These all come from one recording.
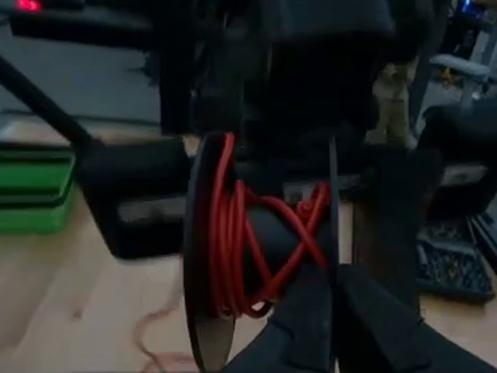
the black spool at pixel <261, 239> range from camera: 11.5cm
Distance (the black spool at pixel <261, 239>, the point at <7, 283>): 42.4cm
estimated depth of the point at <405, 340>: 6.4cm
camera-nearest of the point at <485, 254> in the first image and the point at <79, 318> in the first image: The point at <79, 318> in the first image
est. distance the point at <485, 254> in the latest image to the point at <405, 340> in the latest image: 55.5cm
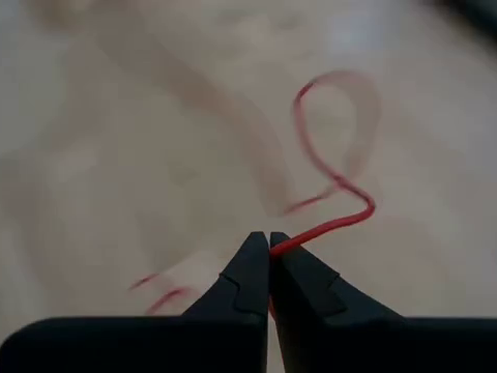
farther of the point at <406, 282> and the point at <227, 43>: The point at <227, 43>
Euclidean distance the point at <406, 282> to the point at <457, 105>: 17.8cm
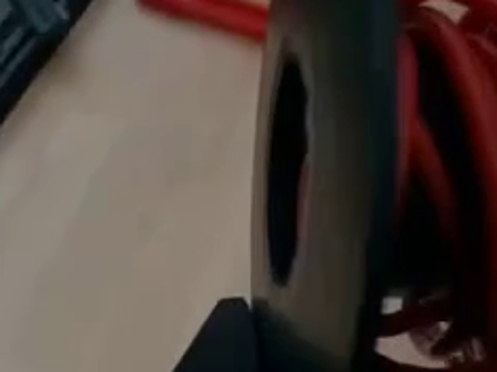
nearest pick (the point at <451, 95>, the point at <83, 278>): The point at <451, 95>
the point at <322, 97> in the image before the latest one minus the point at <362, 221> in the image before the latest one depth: 5.2cm
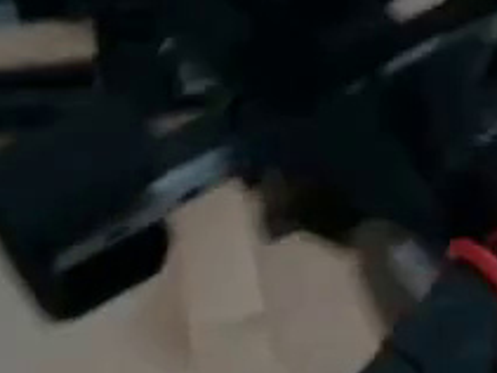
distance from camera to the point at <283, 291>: 48.9cm
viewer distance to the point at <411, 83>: 20.7cm
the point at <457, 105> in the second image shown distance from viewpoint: 31.6cm
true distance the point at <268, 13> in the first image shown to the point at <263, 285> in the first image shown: 10.0cm
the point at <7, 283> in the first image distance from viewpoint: 45.2cm
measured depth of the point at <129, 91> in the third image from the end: 32.8cm
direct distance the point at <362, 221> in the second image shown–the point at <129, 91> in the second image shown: 24.8cm
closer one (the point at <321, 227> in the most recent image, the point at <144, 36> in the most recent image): The point at <321, 227> in the most recent image
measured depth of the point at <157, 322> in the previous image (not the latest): 31.2cm
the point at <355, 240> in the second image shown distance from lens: 26.3cm
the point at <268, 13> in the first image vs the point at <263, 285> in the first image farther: The point at <268, 13> in the first image
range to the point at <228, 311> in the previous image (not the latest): 9.9cm
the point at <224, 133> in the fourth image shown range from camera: 21.2cm
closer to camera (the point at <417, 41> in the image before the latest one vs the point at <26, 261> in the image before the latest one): The point at <417, 41> in the image before the latest one
